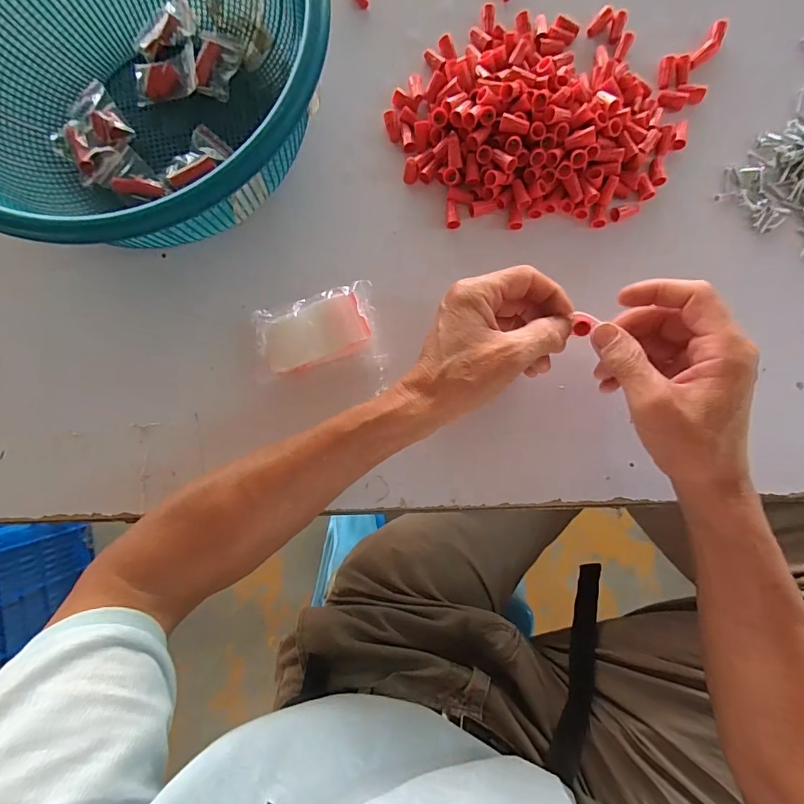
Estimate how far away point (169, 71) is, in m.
0.34
